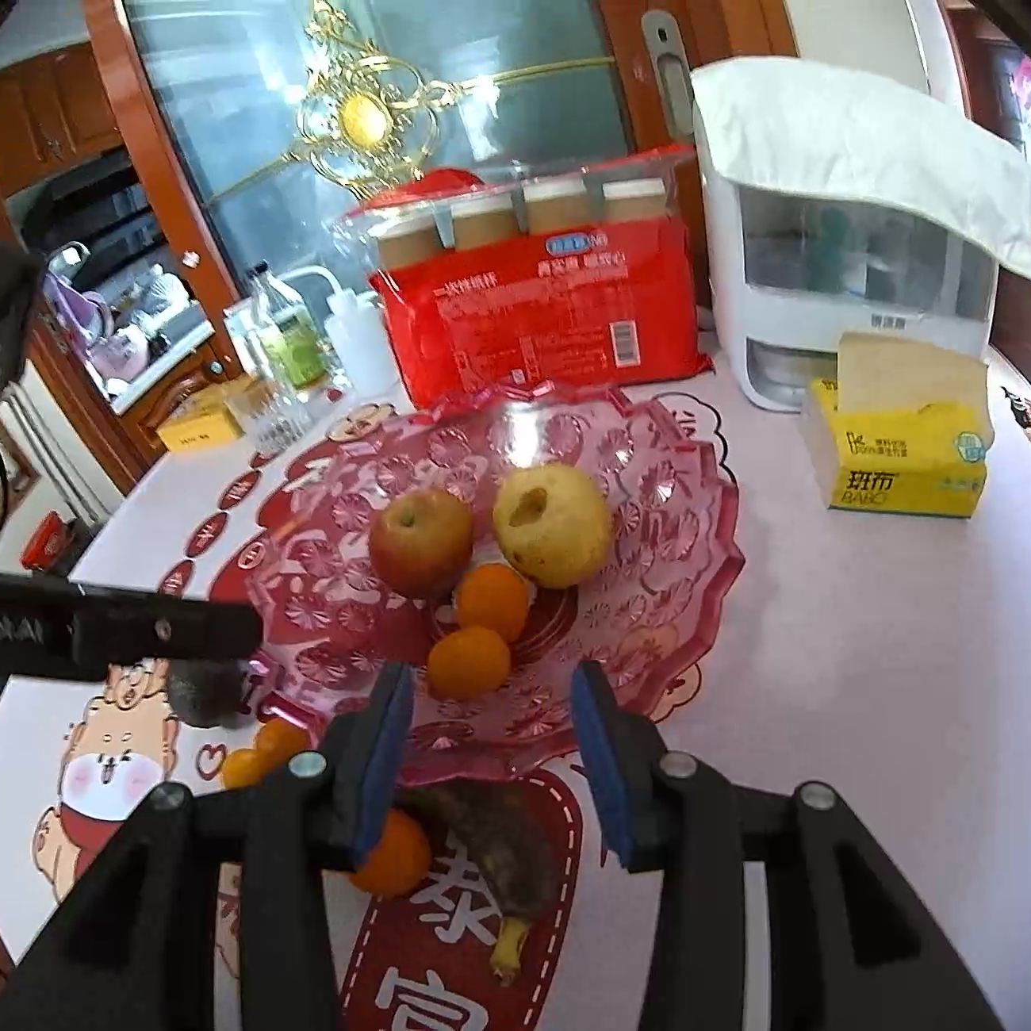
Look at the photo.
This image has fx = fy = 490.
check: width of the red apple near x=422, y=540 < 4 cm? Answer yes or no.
No.
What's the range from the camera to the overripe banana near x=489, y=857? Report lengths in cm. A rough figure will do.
I'd estimate 17 cm.
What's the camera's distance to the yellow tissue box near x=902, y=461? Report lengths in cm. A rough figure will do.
22 cm from the camera.
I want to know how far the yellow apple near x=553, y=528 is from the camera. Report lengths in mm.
About 248 mm from the camera.
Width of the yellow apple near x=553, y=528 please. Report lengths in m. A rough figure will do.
About 0.07 m, judging by the image.
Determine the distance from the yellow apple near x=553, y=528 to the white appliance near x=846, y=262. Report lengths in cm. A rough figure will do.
About 30 cm.
